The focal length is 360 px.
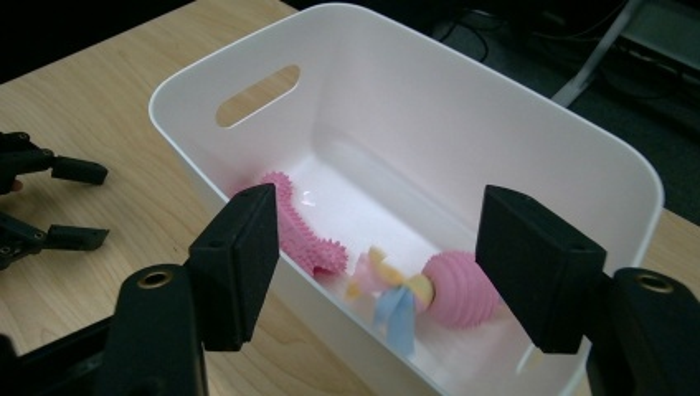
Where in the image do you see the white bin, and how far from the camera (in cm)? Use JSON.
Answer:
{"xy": [413, 106], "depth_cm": 29.0}

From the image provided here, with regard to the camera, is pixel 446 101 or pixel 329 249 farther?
pixel 329 249

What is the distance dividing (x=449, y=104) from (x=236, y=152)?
17.1 centimetres

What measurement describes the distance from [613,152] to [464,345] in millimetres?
168

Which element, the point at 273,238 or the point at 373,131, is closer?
the point at 273,238

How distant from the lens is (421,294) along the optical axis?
0.256 meters

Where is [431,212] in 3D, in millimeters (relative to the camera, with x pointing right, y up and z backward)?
(77, -12, -333)

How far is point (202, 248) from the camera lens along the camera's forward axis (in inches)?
2.75

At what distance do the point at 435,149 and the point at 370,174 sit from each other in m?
0.076

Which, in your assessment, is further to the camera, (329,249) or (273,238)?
(329,249)

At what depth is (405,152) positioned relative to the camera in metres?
0.327

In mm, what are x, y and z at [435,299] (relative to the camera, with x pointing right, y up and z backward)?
(63, -74, -262)

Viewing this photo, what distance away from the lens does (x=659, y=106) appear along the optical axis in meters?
1.412

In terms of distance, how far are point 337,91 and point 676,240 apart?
352mm

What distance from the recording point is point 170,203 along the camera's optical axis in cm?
34.3

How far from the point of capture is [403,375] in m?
0.146

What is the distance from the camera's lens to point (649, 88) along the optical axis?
4.826 ft

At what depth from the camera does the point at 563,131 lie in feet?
0.715
